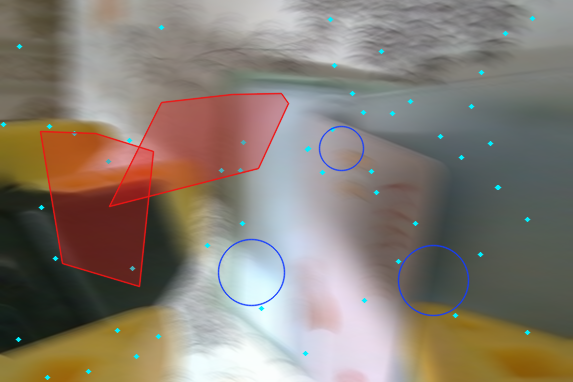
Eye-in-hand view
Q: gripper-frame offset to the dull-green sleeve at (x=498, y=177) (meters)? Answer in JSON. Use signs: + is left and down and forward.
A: {"left_m": -0.045, "down_m": -0.031, "forward_m": 0.010}
